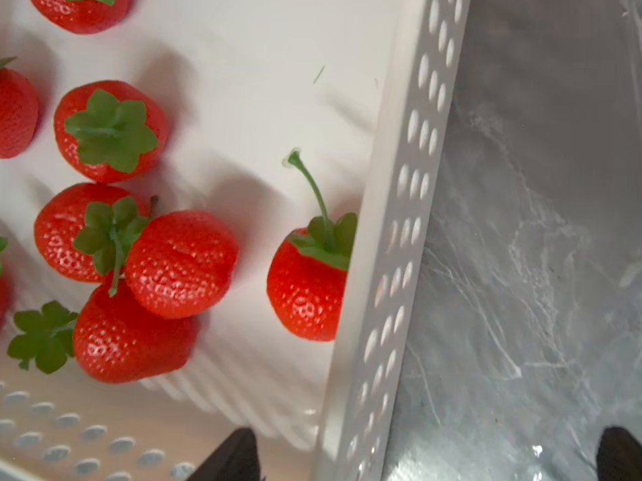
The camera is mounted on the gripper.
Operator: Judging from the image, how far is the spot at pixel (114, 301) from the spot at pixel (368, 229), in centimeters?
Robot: approx. 14 centimeters
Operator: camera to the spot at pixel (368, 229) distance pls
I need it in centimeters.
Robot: approx. 10 centimeters
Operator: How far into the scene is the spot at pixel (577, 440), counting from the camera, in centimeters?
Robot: approx. 15 centimeters
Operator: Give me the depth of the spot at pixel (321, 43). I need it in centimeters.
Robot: approx. 19 centimeters
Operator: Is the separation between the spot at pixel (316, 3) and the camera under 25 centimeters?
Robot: yep
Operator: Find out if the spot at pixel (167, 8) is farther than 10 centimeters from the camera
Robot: yep
